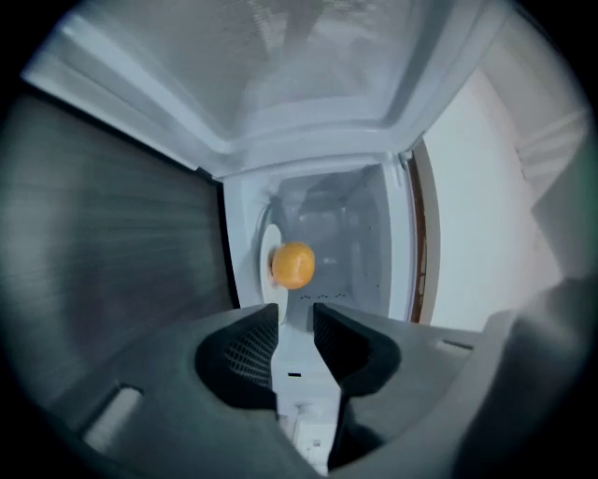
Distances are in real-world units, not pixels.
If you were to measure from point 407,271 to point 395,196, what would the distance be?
96mm

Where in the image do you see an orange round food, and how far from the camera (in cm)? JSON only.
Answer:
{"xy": [291, 264], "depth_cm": 18.0}

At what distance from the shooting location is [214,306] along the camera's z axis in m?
0.16

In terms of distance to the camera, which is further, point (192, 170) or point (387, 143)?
point (192, 170)

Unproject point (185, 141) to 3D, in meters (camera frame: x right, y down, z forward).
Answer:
(-0.098, -0.082, 0.089)

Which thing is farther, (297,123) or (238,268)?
(238,268)

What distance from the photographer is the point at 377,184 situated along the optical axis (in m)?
0.17

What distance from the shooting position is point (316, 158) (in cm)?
15.0

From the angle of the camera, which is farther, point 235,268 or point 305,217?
point 305,217

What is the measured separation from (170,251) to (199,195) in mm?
81

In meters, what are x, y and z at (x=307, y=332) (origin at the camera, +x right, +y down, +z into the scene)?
(0.020, 0.199, 0.259)

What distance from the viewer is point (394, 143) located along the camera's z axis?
0.12 metres

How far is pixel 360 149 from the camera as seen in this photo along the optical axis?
132mm

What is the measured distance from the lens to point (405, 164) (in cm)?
14.0

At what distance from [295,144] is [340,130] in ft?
0.15

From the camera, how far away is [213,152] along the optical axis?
114 millimetres

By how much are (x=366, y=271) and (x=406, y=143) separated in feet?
0.89

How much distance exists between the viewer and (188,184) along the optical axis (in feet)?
0.45

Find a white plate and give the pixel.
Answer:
(267,246)
